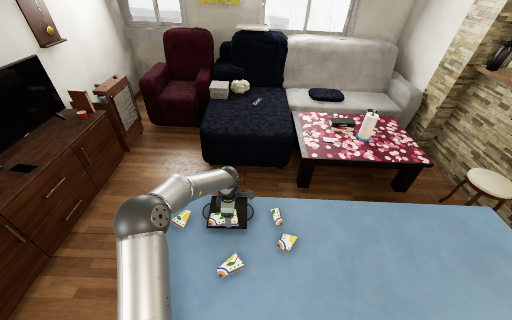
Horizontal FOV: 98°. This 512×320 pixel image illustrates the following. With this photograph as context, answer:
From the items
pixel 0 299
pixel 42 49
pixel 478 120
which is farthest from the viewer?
pixel 478 120

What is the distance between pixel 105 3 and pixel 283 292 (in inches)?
139.77

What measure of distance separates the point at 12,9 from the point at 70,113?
31.21 inches

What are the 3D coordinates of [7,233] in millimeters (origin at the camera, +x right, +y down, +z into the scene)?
(-1383, 409, 1245)

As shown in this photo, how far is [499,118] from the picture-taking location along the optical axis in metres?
1.95

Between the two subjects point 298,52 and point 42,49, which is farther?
point 298,52

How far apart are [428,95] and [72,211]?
142.09 inches

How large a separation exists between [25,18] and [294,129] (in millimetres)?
2414

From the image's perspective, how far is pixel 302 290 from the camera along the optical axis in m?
0.75

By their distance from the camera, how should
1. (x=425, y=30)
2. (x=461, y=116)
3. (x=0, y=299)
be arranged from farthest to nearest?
(x=425, y=30) → (x=461, y=116) → (x=0, y=299)

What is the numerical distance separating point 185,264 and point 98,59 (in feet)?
9.33

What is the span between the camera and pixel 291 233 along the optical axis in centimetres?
91.0

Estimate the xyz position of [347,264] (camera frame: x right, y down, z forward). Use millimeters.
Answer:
(337, 385, 825)

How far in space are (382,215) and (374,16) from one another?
3074mm

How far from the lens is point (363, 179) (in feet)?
7.73

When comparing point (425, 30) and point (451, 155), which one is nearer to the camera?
point (451, 155)

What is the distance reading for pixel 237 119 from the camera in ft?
7.38

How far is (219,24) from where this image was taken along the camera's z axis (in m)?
3.05

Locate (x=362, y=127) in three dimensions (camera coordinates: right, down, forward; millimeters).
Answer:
(1013, -309, 2128)

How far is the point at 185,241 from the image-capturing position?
862 millimetres

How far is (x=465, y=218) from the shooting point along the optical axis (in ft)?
3.32

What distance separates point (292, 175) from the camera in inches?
92.48

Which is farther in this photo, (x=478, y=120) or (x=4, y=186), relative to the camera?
(x=478, y=120)
